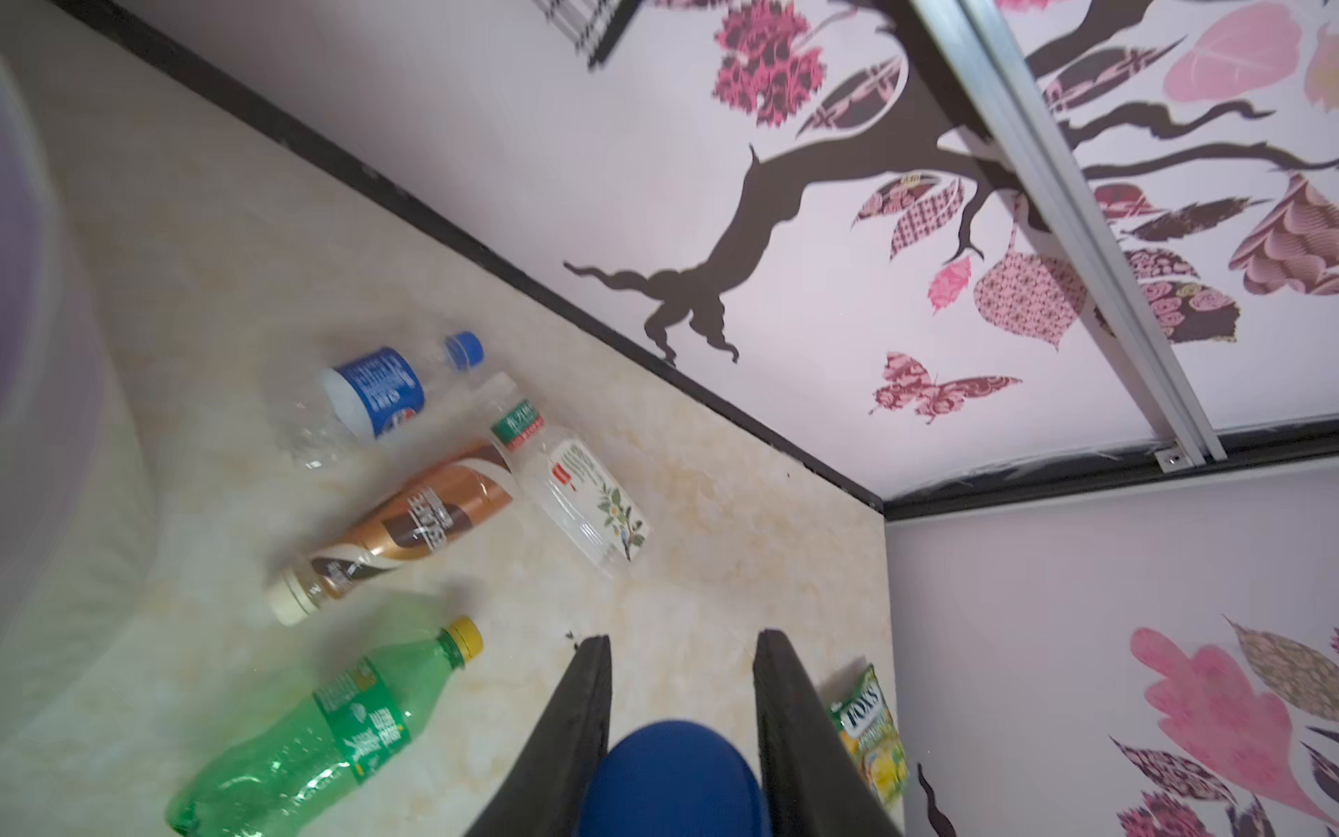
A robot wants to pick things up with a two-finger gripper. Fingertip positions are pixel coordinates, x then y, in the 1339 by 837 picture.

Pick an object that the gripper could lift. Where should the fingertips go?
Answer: [[375, 488], [425, 575]]

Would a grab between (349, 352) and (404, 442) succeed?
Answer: Yes

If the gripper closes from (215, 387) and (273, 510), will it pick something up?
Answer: No

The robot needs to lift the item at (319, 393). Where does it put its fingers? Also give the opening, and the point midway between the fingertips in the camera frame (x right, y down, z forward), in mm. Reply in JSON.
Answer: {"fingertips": [[326, 363], [378, 455]], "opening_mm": 74, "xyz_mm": [-244, 8, 349]}

